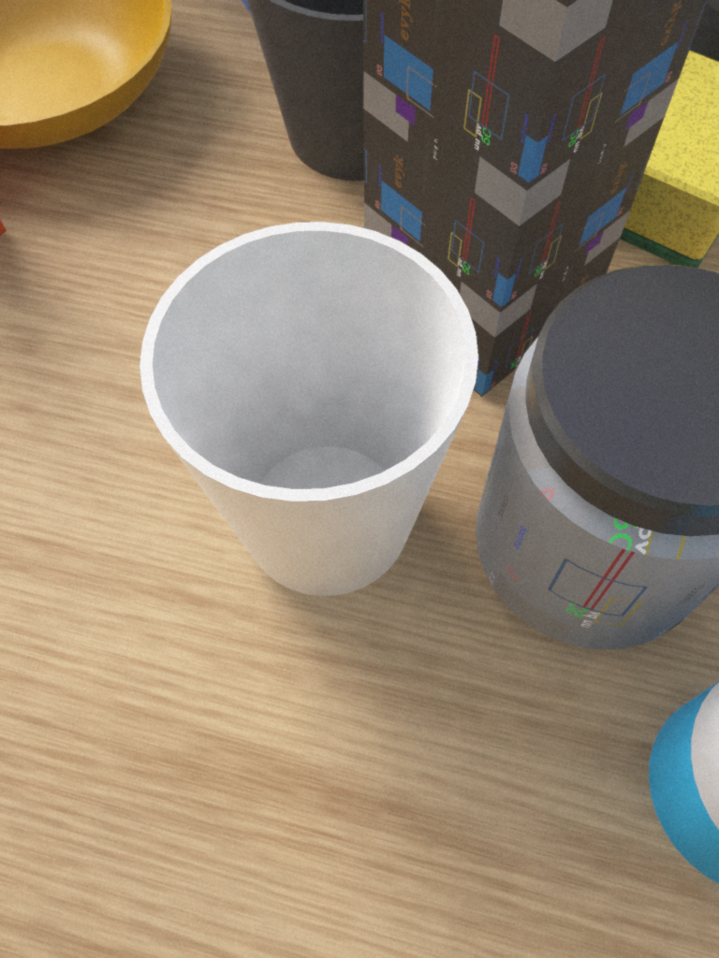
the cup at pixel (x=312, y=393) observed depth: 0.294 m.
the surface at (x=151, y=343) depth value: 0.220 m.
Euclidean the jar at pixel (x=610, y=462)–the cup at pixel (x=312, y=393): 0.122 m.
